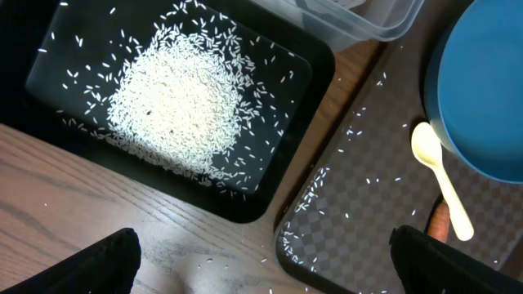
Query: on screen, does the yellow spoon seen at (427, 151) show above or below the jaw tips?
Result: above
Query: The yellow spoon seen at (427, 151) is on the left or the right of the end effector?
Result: right
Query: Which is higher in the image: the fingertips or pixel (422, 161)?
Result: pixel (422, 161)
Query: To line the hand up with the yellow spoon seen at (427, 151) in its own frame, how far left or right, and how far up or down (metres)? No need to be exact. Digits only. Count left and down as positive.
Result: [-0.18, 0.06]
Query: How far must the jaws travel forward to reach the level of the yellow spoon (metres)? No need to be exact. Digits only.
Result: 0.19
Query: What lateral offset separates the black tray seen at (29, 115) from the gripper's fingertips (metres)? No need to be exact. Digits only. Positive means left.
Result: 0.22
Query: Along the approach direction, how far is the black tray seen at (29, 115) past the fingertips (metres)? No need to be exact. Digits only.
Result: 0.17
